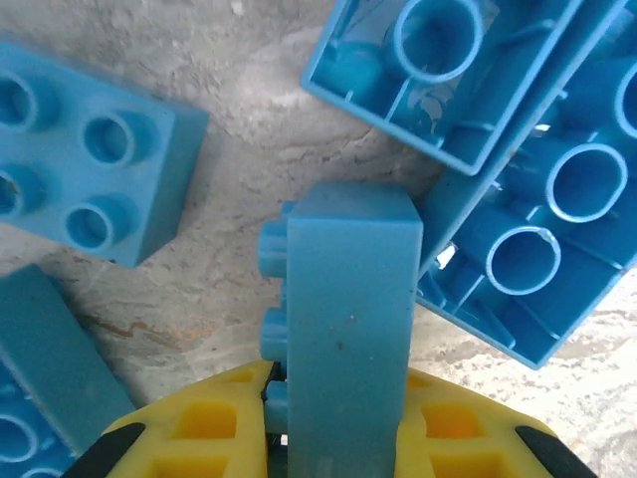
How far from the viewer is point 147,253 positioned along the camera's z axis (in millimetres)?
78

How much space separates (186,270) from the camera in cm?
9.5

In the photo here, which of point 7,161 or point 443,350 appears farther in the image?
point 443,350

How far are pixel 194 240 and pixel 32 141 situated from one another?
3.7 cm

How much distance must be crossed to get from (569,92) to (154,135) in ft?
0.253

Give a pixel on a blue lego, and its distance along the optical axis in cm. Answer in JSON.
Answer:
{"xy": [348, 289], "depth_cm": 5.5}

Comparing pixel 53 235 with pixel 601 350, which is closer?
pixel 53 235

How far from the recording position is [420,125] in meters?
0.081

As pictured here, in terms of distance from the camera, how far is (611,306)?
3.72 inches

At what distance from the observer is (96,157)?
6.4 centimetres

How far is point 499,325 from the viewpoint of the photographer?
0.080 meters

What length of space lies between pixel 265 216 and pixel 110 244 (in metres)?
0.033

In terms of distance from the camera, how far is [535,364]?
73mm

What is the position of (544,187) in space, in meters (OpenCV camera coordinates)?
(0.040, -0.009, 0.069)

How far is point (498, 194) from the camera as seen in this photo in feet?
0.276

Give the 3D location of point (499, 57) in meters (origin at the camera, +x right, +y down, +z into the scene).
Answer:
(0.033, -0.035, 0.074)
